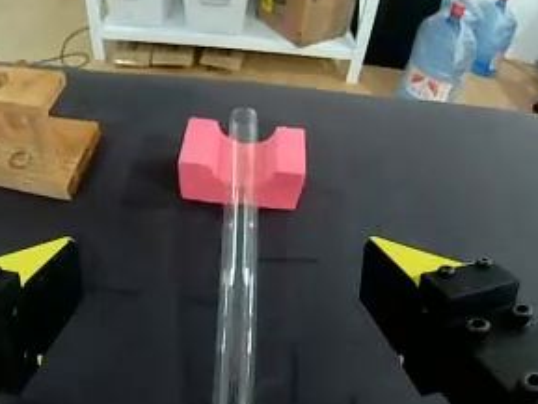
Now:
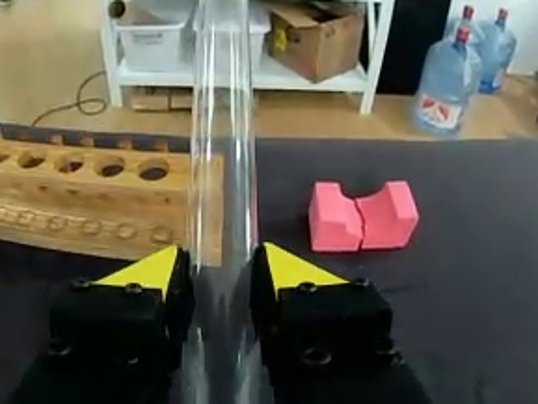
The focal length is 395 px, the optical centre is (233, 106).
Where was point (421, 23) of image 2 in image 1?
out of view
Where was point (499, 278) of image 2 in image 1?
hidden
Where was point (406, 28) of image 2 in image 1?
out of view
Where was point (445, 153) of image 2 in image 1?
[383, 109]
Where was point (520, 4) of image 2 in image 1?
out of view
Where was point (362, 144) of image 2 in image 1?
[280, 89]
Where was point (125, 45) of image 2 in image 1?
out of view
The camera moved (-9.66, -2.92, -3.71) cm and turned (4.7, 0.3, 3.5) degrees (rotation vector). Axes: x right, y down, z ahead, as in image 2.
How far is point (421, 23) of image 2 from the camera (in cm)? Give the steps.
Same point in image 1: out of view, so can't triangulate
Estimated depth ≈ 164.4 cm
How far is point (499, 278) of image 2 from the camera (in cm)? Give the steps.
Same point in image 1: hidden, so can't triangulate
Estimated depth ≈ 25.6 cm
